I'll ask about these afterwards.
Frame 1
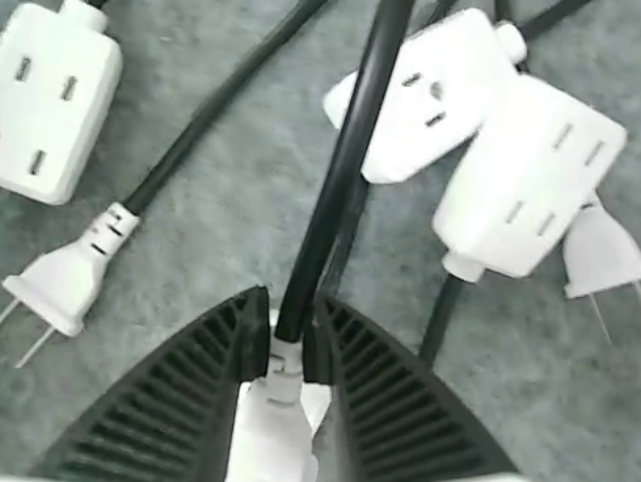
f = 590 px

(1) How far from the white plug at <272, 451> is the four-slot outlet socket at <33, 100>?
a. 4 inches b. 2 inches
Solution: a
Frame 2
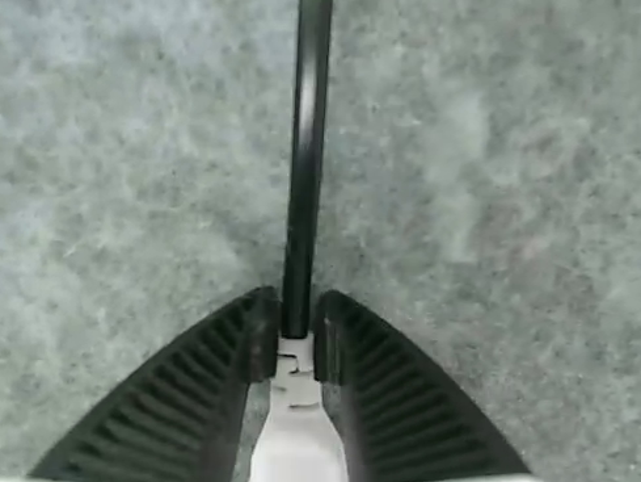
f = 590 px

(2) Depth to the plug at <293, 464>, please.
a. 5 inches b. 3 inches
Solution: a
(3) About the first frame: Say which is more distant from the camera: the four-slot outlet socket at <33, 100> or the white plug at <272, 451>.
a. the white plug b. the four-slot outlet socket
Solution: b
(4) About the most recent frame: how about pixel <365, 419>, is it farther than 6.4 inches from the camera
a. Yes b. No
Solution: b
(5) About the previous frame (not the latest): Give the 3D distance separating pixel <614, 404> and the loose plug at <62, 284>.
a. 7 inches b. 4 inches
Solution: a
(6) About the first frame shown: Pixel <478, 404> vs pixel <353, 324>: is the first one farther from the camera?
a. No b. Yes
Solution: b
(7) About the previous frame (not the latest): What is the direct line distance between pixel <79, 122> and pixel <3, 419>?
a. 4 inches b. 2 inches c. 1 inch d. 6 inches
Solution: a
